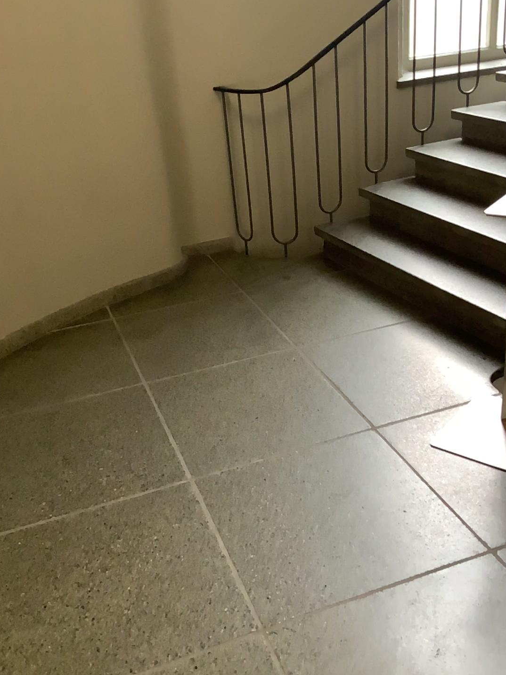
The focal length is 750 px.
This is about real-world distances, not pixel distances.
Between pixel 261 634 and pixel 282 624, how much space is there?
0.06 metres

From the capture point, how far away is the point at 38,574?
2112 millimetres

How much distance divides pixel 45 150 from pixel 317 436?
1.84 m

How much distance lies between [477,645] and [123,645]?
2.83ft

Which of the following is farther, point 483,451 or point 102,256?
point 102,256

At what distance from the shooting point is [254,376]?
3.06 m

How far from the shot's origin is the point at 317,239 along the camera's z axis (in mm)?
4484

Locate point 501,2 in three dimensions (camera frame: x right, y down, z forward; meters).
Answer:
(1.38, -1.86, 4.18)

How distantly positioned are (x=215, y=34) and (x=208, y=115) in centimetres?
41

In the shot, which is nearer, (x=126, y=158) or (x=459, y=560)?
(x=459, y=560)

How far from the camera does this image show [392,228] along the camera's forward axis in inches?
165

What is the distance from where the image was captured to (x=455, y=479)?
2343mm

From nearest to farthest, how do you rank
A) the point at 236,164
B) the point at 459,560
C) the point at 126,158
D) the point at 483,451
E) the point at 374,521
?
the point at 459,560
the point at 374,521
the point at 483,451
the point at 126,158
the point at 236,164

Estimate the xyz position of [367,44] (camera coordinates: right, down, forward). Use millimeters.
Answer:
(649, -1658, 4277)

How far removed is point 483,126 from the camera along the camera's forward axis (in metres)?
4.18

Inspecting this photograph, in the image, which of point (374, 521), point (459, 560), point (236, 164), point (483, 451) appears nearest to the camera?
point (459, 560)

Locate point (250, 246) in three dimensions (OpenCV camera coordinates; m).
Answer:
(-0.01, -0.54, 4.49)

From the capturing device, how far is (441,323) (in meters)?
3.37

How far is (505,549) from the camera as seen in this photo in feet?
6.70

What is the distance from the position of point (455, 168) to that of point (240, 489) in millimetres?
2423

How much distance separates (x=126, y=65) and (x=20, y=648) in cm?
271

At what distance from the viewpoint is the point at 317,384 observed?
9.71 ft

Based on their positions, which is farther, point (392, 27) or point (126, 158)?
point (392, 27)
